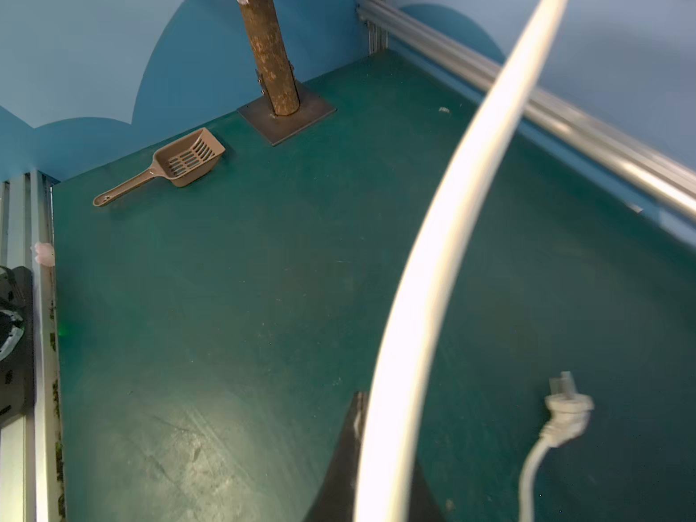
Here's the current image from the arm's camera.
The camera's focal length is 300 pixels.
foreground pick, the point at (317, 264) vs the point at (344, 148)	The point at (317, 264).
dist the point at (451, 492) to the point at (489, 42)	61.2 cm.
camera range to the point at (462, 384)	31.6 cm.
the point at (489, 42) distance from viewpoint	49.0 cm.
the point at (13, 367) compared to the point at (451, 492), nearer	The point at (451, 492).
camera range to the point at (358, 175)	49.6 cm.
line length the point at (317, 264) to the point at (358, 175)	17.1 cm.
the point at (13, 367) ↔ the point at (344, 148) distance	51.1 cm.
